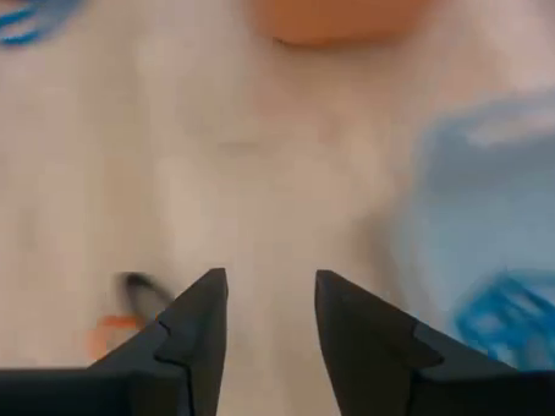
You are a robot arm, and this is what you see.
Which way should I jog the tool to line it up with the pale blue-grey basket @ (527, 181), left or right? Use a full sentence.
For alignment with the pale blue-grey basket @ (527, 181), the direction of travel is right.

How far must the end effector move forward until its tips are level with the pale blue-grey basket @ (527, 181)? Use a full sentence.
The approach-axis offset between the TCP and the pale blue-grey basket @ (527, 181) is 0.131 m.

